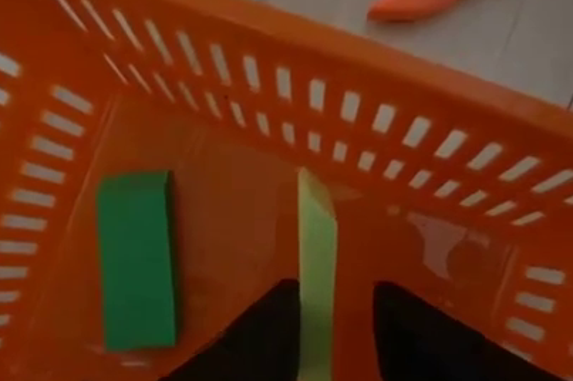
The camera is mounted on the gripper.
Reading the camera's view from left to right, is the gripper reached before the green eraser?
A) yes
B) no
B)
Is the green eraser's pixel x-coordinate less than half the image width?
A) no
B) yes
B)
